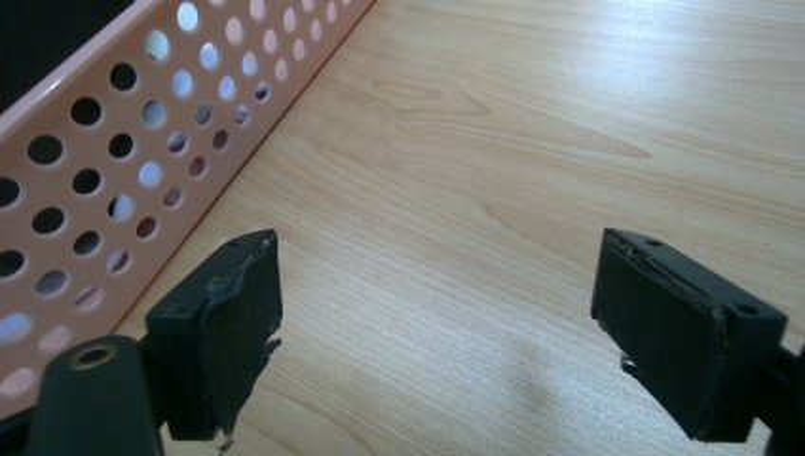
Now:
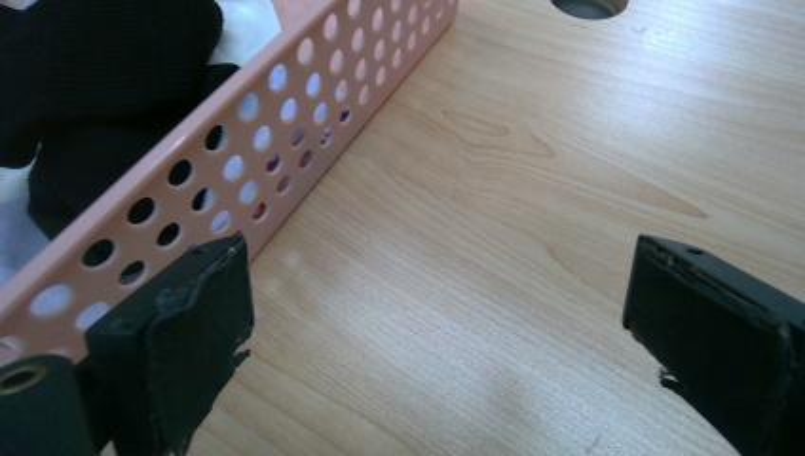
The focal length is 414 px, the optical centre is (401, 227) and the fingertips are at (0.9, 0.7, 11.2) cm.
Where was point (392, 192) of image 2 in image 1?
[320, 167]
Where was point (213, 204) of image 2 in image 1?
[104, 187]
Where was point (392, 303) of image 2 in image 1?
[321, 278]
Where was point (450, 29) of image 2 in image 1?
[379, 1]
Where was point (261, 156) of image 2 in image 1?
[157, 135]
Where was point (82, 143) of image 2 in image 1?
out of view
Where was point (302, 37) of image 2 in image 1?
[179, 1]
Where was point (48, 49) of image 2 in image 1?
out of view
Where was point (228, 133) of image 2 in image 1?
[103, 107]
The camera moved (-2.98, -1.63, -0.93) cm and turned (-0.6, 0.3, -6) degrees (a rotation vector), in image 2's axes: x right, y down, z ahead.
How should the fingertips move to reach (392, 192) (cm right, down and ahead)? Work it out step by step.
In image 1: (320, 167)
Lens distortion: small
Corrected for the turn = (320, 167) rotated by (0.6, -0.3, 6) degrees = (325, 154)
Shift in x = 325 - 392 = -67 px
Pixels from centre = 325 - 401 = -76 px
Depth = (focal length * move right - pixels from centre * move ahead) / shift = (414 * (-2.98) - (-76) * (-0.93)) / (-67) = (-1233.72 - 70.68) / (-67) = -1304.4 / (-67) = 19.5 cm
Right of the camera = (x - centre x) * depth / focal length = (392 - 401) * 19.5 / 414 = -0.4 cm
Down from the camera = (y - centre y) * depth / focal length = (192 - 227) * 19.5 / 414 = -1.6 cm
Offset = (right, down, depth) - fingertips = (-0.4, -1.6, 19.5) - (0.9, 0.7, 11.2) = (-1.3, -2.3, 8.3) cm
Would the fingertips close on that exact spot? no
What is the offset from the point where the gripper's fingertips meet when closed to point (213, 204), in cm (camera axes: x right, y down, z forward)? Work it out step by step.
In image 1: (104, 187)
Lens distortion: small
Corrected for the turn = (104, 187) rotated by (0.6, -0.3, 6) degrees = (106, 151)
Shift in x = 106 - 213 = -107 px
Pixels from centre = 106 - 401 = -295 px
Depth = (focal length * move right - pixels from centre * move ahead) / shift = (414 * (-2.98) - (-295) * (-0.93)) / (-107) = (-1233.72 - 274.35) / (-107) = -1508.07 / (-107) = 14.1 cm
Right of the camera = (x - centre x) * depth / focal length = (213 - 401) * 14.1 / 414 = -6.4 cm
Down from the camera = (y - centre y) * depth / focal length = (204 - 227) * 14.1 / 414 = -0.8 cm
Offset = (right, down, depth) - fingertips = (-6.4, -0.8, 14.1) - (0.9, 0.7, 11.2) = (-7.3, -1.5, 2.9) cm
Would the fingertips close on that exact spot? no
